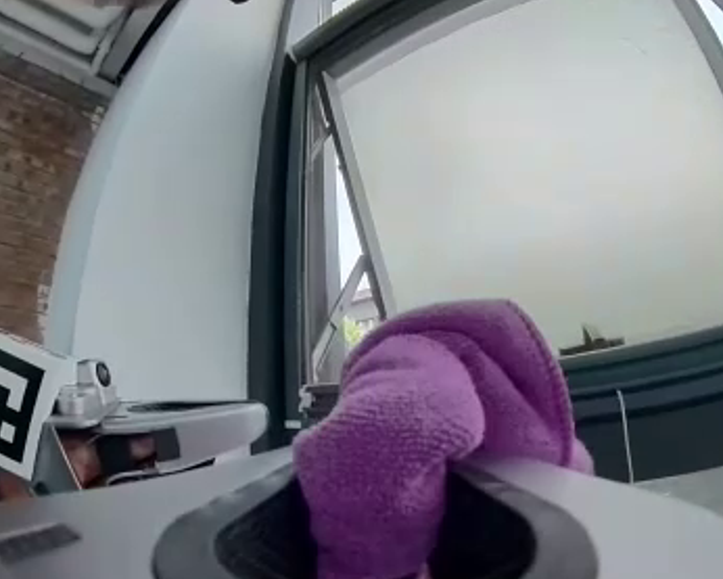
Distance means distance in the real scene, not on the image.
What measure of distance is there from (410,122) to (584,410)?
61.5 centimetres

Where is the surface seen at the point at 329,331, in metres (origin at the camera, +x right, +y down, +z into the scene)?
(-0.056, 0.072, 0.539)

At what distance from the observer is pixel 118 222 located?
336 millimetres

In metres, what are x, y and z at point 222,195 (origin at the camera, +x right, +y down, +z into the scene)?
(-0.228, -0.151, 0.483)

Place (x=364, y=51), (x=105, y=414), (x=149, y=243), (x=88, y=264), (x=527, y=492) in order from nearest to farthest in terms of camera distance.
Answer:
(x=527, y=492)
(x=105, y=414)
(x=88, y=264)
(x=149, y=243)
(x=364, y=51)

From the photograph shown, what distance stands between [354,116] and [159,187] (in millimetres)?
488

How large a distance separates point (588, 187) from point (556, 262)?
14.3cm

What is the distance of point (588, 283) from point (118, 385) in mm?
689

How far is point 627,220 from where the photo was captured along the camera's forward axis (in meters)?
0.416

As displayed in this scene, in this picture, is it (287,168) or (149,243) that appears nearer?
(149,243)

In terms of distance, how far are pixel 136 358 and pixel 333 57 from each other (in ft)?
2.272

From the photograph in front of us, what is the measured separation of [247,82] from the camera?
56.6 centimetres

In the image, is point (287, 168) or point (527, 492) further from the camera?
point (287, 168)

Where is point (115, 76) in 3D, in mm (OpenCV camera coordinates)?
(-1284, -1077, 1212)

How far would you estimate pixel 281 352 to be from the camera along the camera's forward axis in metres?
0.465

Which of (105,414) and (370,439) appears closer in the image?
(370,439)

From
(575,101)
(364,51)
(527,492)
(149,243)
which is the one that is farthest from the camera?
(364,51)

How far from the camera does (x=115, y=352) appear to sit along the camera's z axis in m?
0.312

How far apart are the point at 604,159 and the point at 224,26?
792 mm

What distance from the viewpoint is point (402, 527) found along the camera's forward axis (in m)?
0.071

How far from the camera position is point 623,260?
0.425 m

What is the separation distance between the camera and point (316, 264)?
0.538 metres

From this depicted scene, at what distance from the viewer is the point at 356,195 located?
0.682m
